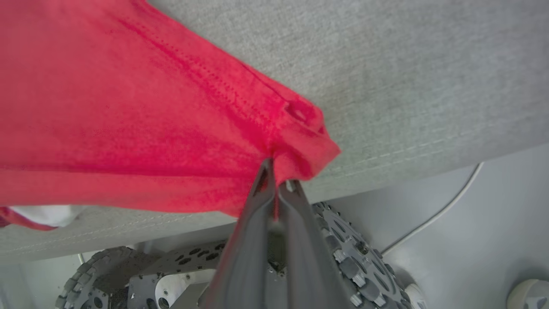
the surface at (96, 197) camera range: 127 mm
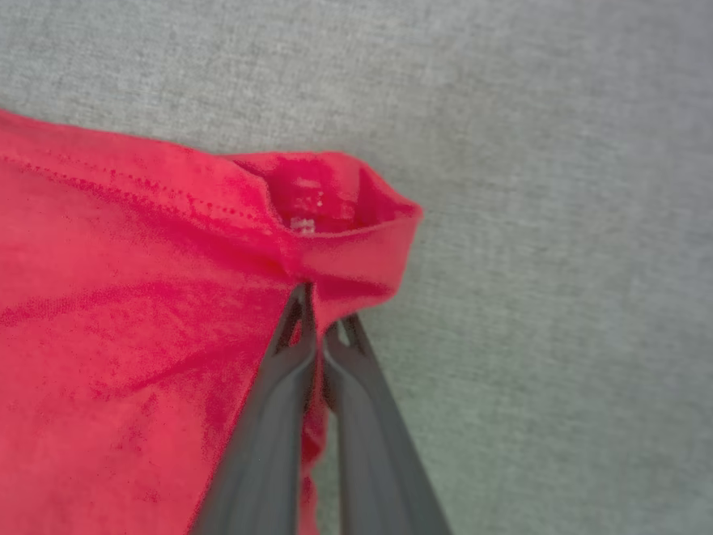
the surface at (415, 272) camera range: 116 mm
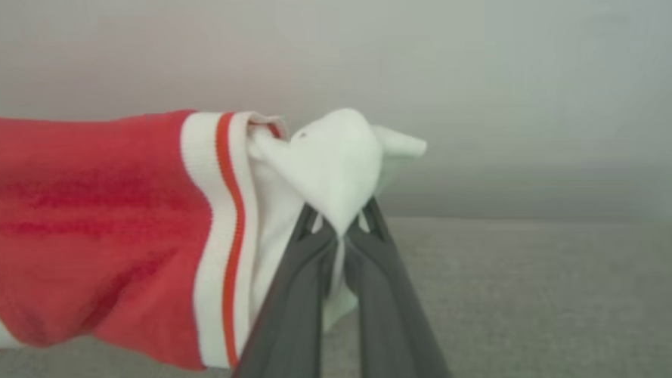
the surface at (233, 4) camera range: 248 mm
